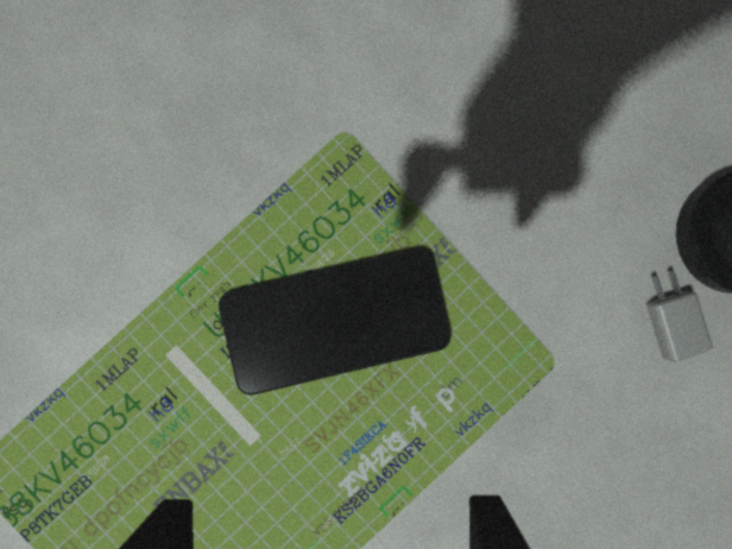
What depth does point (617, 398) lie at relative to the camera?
42.9 centimetres

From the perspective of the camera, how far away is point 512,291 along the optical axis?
1.399ft

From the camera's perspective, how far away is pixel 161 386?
1.371 feet

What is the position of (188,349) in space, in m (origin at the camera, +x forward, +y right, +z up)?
(0.418, -0.127, -0.054)

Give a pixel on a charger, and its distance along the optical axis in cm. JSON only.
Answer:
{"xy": [679, 322], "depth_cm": 41.2}

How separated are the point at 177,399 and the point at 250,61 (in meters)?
0.248

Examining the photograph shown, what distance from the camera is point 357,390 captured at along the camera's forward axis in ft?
1.385

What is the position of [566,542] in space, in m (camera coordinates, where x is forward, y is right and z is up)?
(0.428, 0.147, -0.197)

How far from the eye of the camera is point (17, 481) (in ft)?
1.362

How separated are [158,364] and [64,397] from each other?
0.070m

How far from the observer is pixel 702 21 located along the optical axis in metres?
0.430

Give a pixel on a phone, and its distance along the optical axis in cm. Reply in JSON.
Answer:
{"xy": [334, 321], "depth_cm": 41.3}

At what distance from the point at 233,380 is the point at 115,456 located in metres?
0.099

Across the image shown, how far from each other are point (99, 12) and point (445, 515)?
439mm

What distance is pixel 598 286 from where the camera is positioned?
0.428m

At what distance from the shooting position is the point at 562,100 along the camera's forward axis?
427mm
